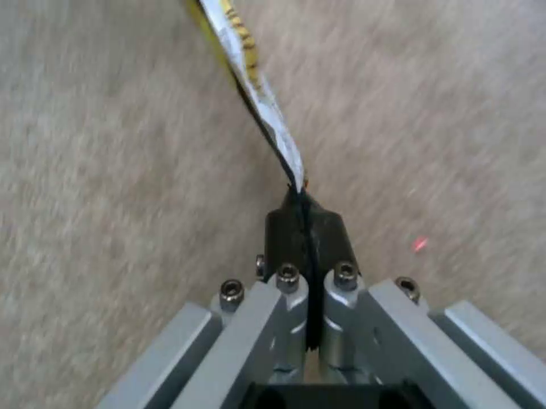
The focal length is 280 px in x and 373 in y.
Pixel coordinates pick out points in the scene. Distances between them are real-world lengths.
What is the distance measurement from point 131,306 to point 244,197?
0.082 meters

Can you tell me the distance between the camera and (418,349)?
0.203 feet

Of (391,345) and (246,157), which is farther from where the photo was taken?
(246,157)

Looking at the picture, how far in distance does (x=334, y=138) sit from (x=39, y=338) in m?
0.202

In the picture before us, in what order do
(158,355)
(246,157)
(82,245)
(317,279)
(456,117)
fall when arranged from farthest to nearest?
(456,117), (246,157), (82,245), (317,279), (158,355)

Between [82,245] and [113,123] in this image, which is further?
[113,123]

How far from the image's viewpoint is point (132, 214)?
0.173 m

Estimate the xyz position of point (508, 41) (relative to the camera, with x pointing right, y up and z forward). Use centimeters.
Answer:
(24.2, 12.7, 28.6)

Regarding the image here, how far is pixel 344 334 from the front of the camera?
92mm

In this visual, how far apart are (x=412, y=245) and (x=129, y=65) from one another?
0.778ft

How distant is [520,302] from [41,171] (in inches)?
12.31

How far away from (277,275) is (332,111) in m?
0.159

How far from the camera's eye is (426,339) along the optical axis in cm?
6.4

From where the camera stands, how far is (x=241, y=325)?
0.071 meters

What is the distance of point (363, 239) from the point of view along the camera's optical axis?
0.181m

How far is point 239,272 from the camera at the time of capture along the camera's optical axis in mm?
165

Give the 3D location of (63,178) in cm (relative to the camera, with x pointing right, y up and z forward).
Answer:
(-13.6, 1.3, 17.9)

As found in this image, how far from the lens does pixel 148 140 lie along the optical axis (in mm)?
196

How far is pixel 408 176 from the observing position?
0.672 feet

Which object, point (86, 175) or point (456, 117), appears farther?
point (456, 117)

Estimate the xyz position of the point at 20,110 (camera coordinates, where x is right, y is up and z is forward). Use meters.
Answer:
(-0.181, 0.051, 0.198)

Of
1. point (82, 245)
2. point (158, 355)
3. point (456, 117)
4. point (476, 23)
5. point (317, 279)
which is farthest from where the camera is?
point (476, 23)

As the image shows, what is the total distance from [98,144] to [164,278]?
9.2cm
